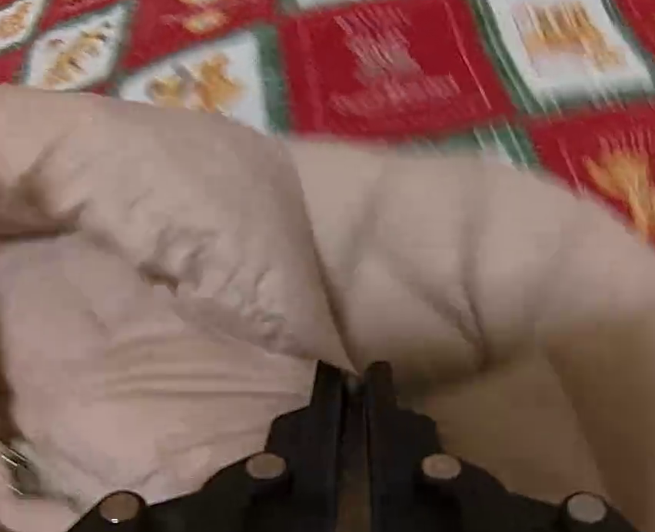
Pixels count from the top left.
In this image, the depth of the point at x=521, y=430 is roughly 106 mm.
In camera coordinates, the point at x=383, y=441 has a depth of 87 mm.
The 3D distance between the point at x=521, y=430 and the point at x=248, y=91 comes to 177 mm.
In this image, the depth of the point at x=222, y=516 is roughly 66 mm.
